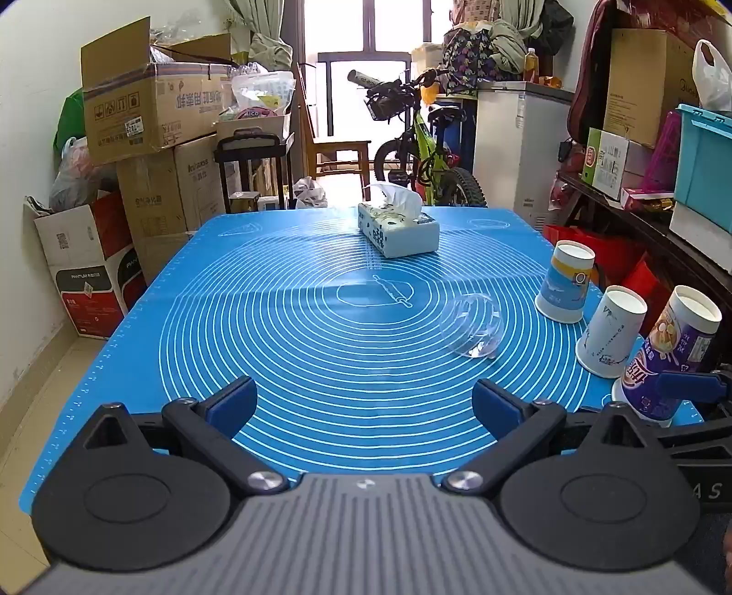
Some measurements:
How far back from the lens is pixel (x=643, y=390)? Tell me briefly. Answer: Estimated at 22.1 cm.
How far back from the lens is pixel (x=125, y=190)? Tell me briefly. Answer: Estimated at 77.8 cm.
How far back from the lens is pixel (x=270, y=62)? Tell me briefly. Answer: Estimated at 141.7 cm.
How far back from the lens is pixel (x=420, y=155)? Tell me briefly. Answer: Estimated at 134.7 cm.
How far back from the lens is pixel (x=174, y=119)? Tell me briefly. Answer: Estimated at 67.9 cm.
How far back from the lens is pixel (x=411, y=332)? Tell me briefly. Answer: Estimated at 36.2 cm.
Please report the distance between the lens and pixel (x=258, y=51). Answer in a sentence. Answer: It's 139.5 cm away.
Please compute the straight-line distance between pixel (x=420, y=155) and pixel (x=411, y=332). Tell me briefly. Answer: Around 119.1 cm.
